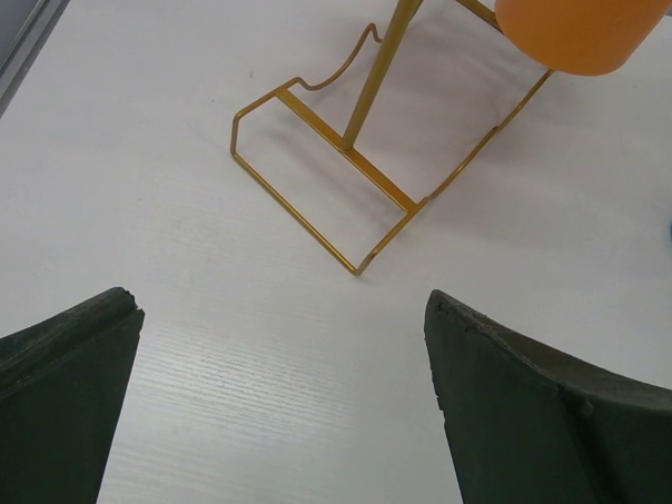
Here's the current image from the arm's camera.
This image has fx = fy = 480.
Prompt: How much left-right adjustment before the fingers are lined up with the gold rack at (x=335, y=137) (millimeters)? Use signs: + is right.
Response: 34

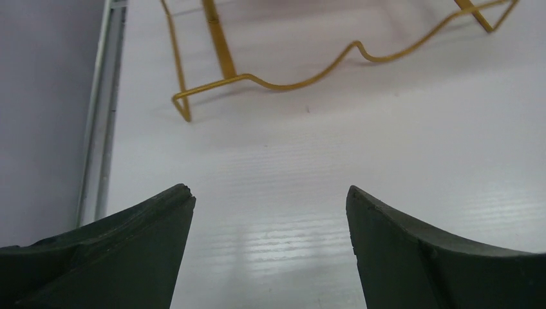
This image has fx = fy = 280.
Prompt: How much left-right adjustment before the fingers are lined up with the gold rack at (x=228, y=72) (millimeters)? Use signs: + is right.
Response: -39

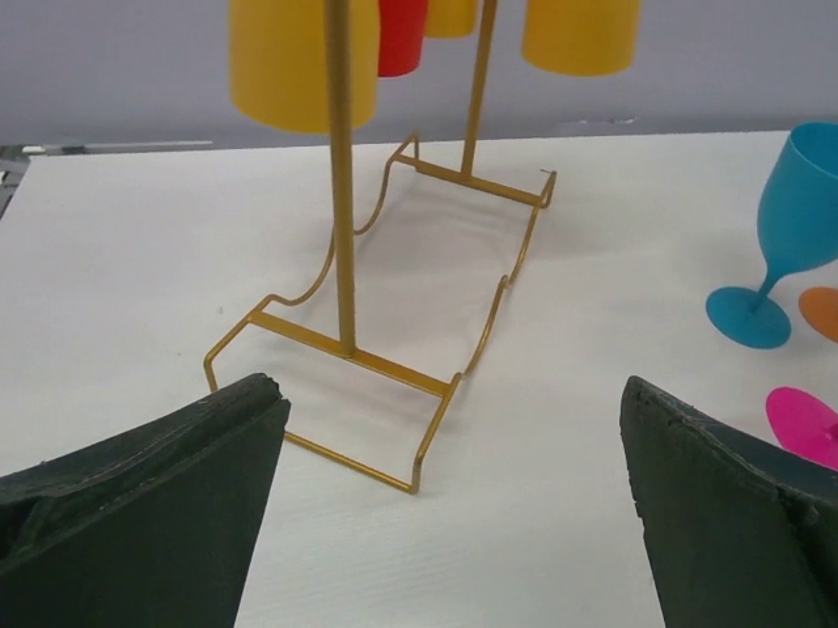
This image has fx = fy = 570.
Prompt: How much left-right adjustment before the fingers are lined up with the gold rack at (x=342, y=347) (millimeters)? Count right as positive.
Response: -78

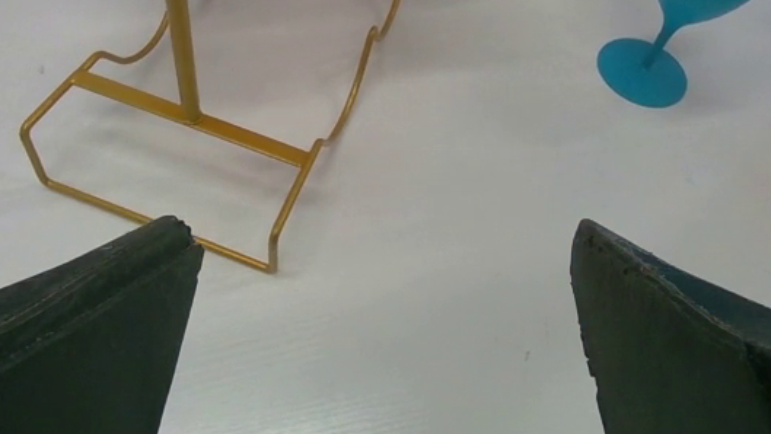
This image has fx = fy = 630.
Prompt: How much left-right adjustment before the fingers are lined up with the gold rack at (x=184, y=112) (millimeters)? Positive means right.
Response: -120

